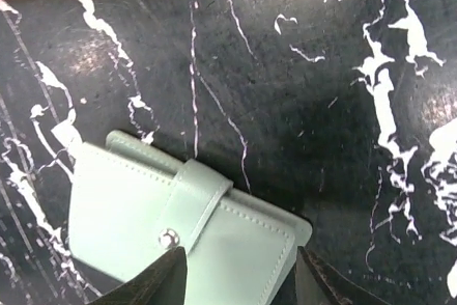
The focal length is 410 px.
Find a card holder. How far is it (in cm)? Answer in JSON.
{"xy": [239, 241], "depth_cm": 17.6}
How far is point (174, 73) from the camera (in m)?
0.169
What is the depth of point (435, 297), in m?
0.185
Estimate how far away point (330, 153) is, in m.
0.167
